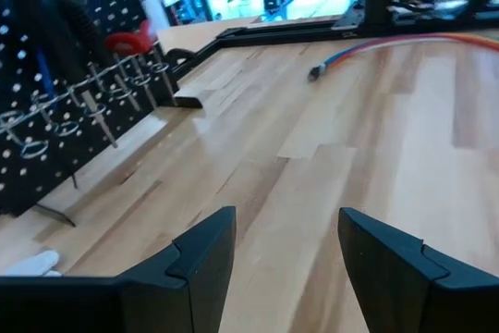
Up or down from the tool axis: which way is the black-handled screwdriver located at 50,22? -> up
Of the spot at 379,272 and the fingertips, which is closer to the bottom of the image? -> the spot at 379,272
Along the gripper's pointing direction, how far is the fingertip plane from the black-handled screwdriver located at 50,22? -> ~21.9 cm
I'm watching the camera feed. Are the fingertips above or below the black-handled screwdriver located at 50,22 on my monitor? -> below
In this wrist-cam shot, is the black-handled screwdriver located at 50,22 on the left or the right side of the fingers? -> left
